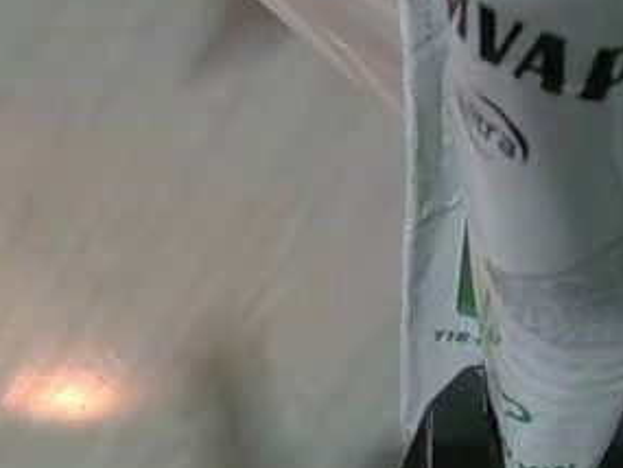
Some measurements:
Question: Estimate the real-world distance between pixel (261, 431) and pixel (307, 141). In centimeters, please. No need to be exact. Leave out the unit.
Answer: 26

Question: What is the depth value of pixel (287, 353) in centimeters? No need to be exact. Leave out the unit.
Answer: 77

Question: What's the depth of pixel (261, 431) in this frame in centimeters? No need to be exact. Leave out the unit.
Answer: 78

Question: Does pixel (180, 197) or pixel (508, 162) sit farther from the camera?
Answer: pixel (180, 197)

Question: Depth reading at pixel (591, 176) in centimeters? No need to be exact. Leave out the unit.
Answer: 6

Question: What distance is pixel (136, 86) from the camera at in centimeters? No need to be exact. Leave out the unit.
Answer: 96

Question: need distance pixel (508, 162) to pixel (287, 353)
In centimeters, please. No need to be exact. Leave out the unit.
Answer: 72

